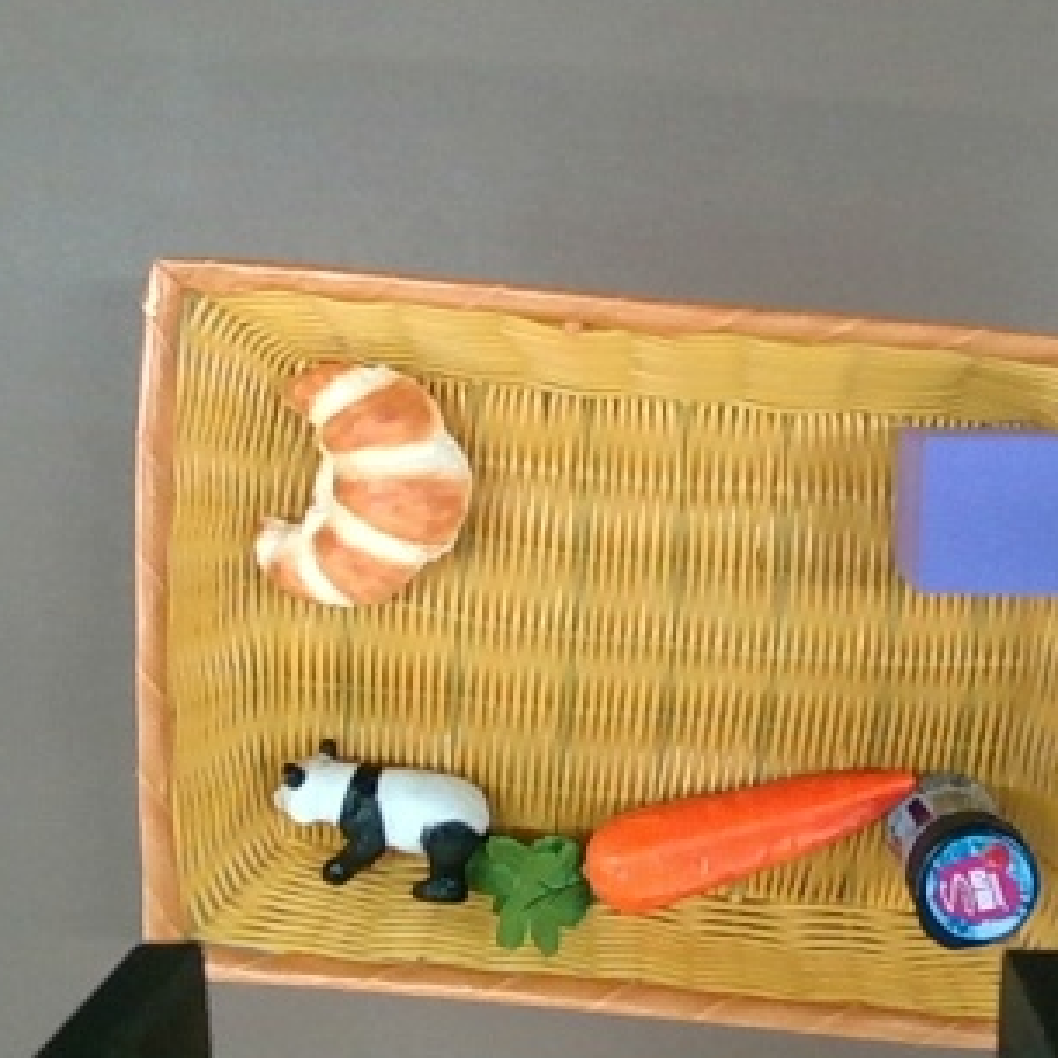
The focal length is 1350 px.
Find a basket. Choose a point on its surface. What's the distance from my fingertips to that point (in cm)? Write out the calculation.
Where the fingertips would meet: at (603, 1029), depth ≈ 16.4 cm
Basket: at (671, 608), depth ≈ 57.7 cm
Ahead = object depth − fingertip depth = 57.7 − 16.4 = 41.3 cm
Right of the fingertips ≈ 0.3 cm
Down from the fingertips ≈ -2.5 cm
Total distance = √(ahead² + right² + down²) = √(41.3² + 0.3² + (-2.5)²) = 41.4 cm
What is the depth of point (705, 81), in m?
0.56
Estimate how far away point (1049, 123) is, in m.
0.56
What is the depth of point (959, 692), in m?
0.58
